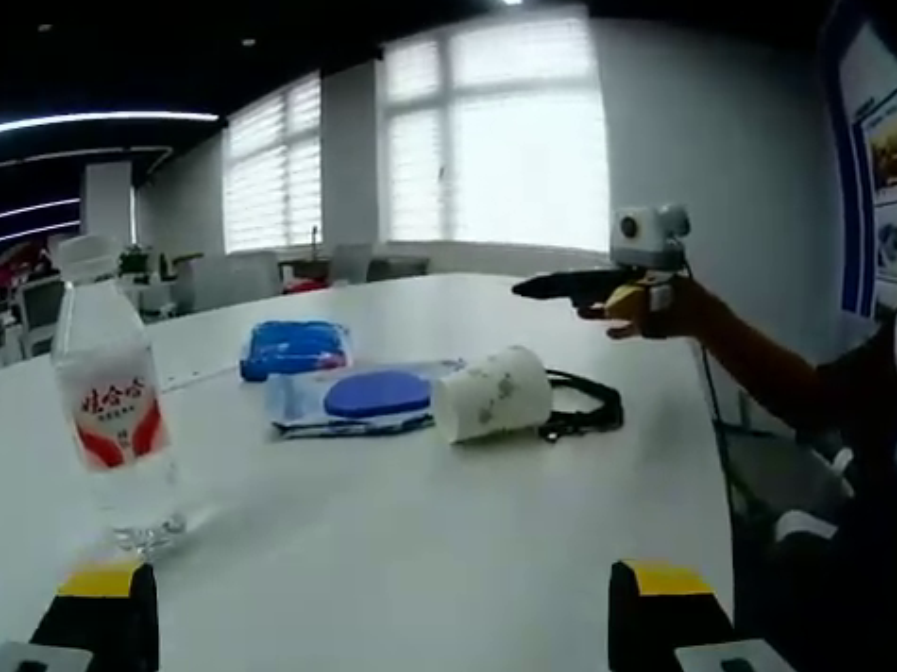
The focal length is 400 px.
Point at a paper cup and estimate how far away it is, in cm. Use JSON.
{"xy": [499, 393], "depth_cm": 29.8}
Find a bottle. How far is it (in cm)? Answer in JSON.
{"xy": [104, 367], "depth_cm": 14.9}
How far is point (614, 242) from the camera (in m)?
0.349
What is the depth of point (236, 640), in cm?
14.3
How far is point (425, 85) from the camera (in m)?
2.334
